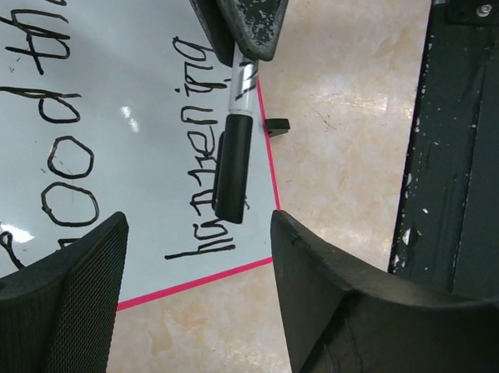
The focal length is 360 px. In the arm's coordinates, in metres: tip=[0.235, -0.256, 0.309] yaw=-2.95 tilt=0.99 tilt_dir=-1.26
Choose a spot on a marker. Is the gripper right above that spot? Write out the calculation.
Marker: at (234, 144)
Going straight down, the gripper lands at: (244, 215)
Gap right in the image ≈ 0.016 m (as if seen from straight overhead; perspective puts the point's pixel left of the landing spot)
Gap up in the image ≈ 0.029 m
Image right, in the arm's axes = (cos(yaw), sin(yaw)) = (cos(-2.95), sin(-2.95)) = (-0.982, -0.190)
Image up, in the arm's axes = (-sin(yaw), cos(yaw)) = (0.190, -0.982)
Move = gap right × image right + gap up × image up = 0.016 × (-0.982, -0.190) + 0.029 × (0.190, -0.982) = (-0.010, -0.032) m
Goal = tip + move = (0.235, -0.256) + (-0.010, -0.032) = (0.225, -0.288) m
Distance to move = √((-0.010)² + (-0.032)²) = 0.034 m
Lined up (within 0.02 m)? 0.034 ≥ 0.02, so no
